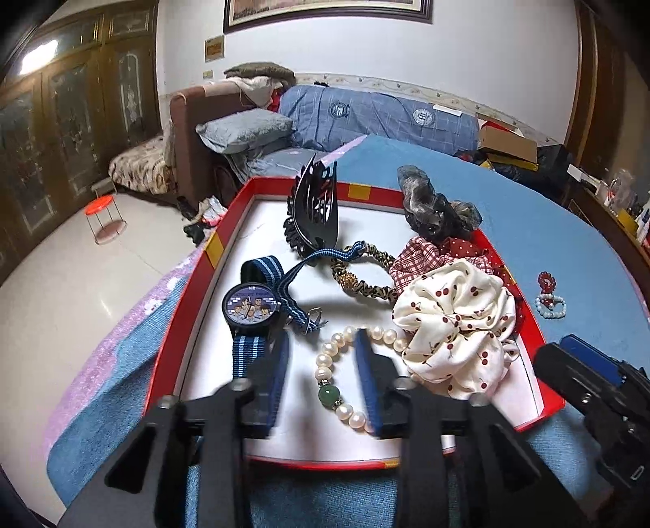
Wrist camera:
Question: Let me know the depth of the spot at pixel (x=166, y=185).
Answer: I'd say 155.0 cm.

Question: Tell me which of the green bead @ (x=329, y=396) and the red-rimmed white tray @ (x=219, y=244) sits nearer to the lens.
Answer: The green bead is nearer the lens.

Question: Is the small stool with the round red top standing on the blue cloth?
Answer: No, it's on the floor.

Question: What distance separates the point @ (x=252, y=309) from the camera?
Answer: 15.4 cm, roughly.

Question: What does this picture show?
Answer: A black gripper reaches over a red-rimmed white tray holding a watch, a beaded bracelet, hair ties and a black claw clip, on a blue cloth in a living room.

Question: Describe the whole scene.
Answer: In the foreground, black gripper jaws point at a red-rimmed white tray of accessories, including a watch with a striped strap, a pearly bracelet, scrunchies and a black hair clip, all on a blue cloth. Behind it are a sofa with blue covers and a pillow, an open cardboard box and a black bag. Dark wooden doors with patterned glass panels, a pale shiny floor and a small red-topped stool are on the left.

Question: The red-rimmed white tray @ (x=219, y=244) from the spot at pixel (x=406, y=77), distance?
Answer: ~193.7 cm

